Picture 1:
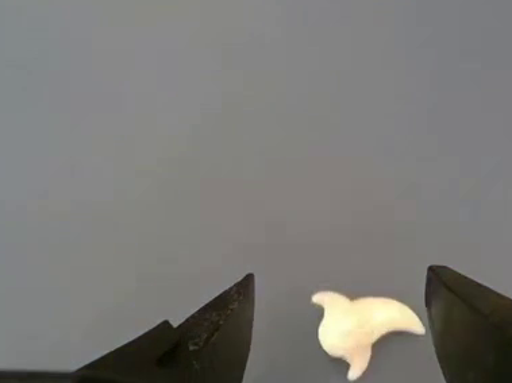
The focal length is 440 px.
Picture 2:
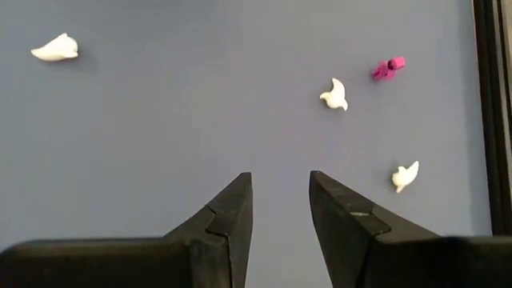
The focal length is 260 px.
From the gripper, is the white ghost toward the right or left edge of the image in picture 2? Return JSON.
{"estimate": "left"}
